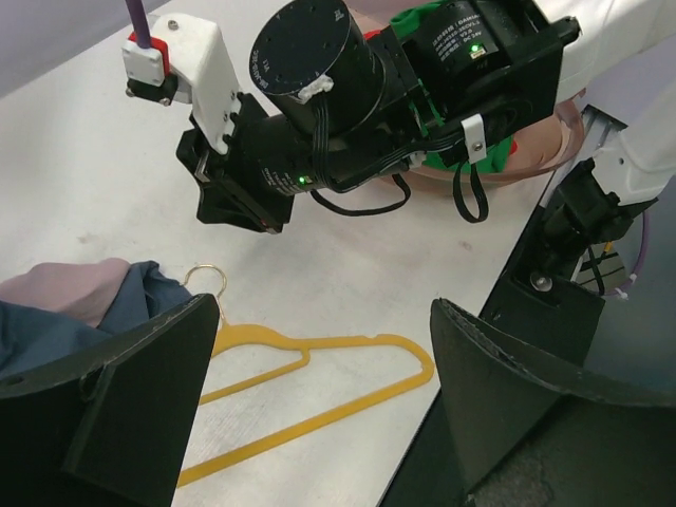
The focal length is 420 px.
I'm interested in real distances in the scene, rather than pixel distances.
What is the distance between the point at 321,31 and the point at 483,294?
421mm

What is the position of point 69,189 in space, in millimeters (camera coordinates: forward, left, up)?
(520, 337, 87)

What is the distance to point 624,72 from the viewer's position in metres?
0.647

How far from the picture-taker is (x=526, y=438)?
73mm

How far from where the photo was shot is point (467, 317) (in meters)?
0.116

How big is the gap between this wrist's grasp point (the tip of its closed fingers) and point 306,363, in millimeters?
328

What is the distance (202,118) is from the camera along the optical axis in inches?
9.84

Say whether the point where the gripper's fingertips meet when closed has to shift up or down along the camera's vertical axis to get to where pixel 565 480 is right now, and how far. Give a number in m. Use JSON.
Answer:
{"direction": "down", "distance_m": 0.017}

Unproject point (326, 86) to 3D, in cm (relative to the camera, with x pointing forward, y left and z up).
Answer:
(18.9, 0.4, 7.9)

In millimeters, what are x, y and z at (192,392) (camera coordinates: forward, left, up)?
(125, 43, -41)

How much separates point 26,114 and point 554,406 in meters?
0.713

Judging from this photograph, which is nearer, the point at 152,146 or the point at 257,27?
the point at 152,146

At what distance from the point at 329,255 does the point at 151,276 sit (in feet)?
0.685

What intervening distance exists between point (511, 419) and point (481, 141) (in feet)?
0.612

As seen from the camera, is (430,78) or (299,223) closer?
(430,78)

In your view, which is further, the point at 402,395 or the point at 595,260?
the point at 595,260

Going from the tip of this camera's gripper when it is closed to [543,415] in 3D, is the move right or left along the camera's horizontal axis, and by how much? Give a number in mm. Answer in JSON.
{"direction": "right", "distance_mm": 39}

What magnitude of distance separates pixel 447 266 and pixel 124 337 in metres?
0.482

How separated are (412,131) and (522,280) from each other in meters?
0.378

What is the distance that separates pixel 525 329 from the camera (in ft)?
1.688

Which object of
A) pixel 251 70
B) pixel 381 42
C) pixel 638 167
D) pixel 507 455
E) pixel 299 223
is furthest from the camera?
pixel 299 223

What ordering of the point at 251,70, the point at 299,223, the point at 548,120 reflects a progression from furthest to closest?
the point at 548,120 → the point at 299,223 → the point at 251,70

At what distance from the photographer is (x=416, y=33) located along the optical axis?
0.247 m

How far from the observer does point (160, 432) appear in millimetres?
103

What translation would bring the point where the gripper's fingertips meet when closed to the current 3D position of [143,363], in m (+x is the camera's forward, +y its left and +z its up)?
(-0.055, 0.039, -0.007)

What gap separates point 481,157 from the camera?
242 millimetres

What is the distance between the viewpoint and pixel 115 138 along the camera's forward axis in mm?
565
